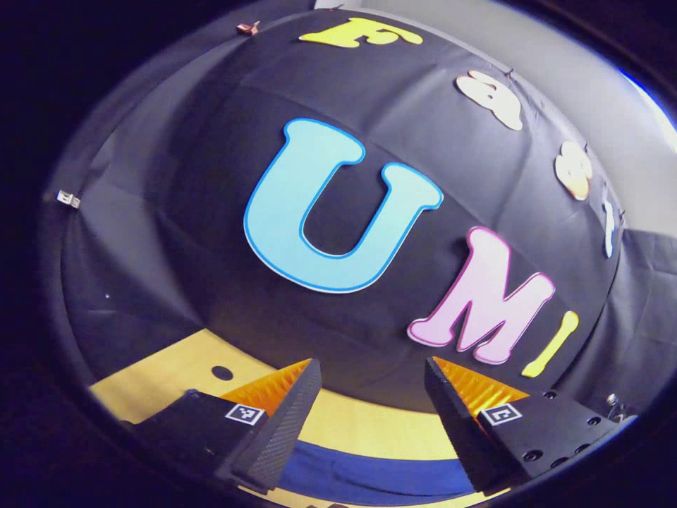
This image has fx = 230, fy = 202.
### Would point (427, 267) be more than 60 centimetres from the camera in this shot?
no

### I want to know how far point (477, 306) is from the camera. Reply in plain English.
40.7 centimetres from the camera.

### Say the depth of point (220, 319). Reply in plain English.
The depth is 49.9 centimetres.

